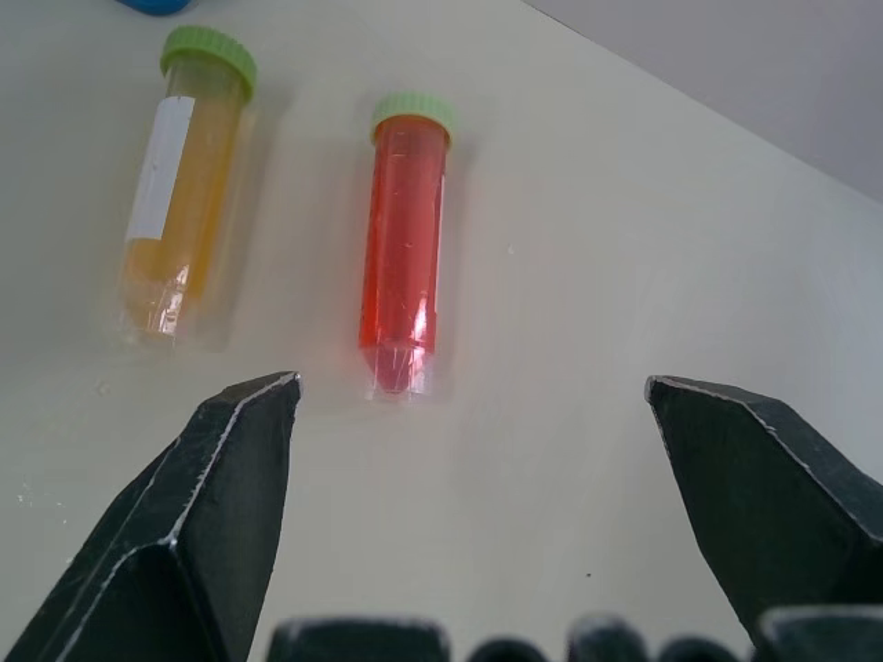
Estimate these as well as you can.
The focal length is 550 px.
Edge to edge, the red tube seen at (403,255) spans 2.9 cm.
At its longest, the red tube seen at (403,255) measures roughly 12.6 cm.
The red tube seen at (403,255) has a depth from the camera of 20.9 cm.
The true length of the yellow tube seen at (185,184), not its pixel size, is 12.0 cm.
